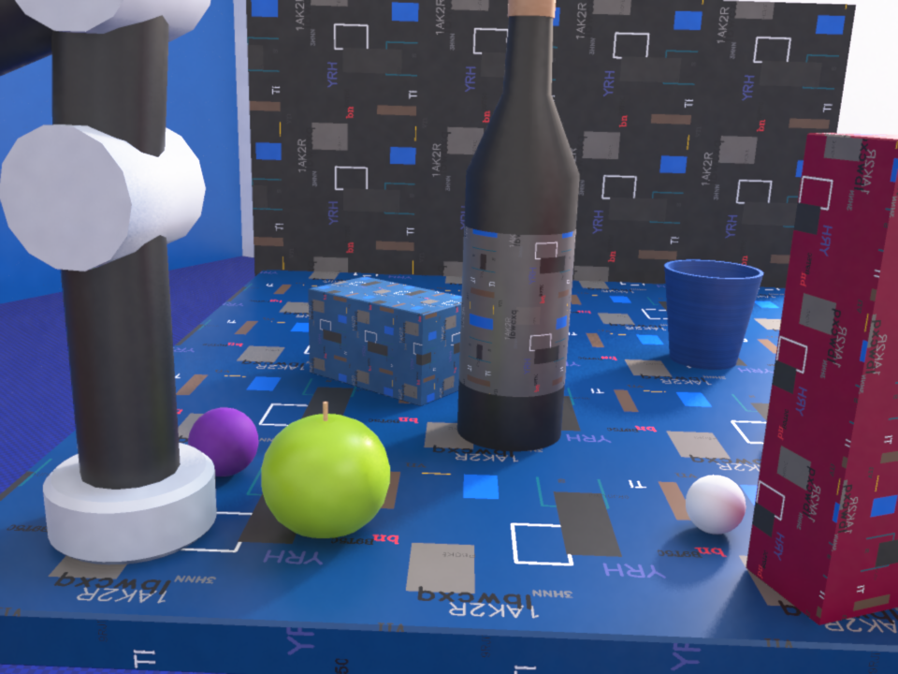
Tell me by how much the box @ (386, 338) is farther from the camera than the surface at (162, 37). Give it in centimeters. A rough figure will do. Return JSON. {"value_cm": 28}
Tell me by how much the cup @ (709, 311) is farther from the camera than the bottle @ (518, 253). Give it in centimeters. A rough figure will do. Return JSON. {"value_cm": 21}
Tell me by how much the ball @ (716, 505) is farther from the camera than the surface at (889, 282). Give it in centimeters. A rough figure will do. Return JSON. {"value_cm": 11}
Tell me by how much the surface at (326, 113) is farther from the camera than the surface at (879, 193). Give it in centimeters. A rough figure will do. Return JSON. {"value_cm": 74}
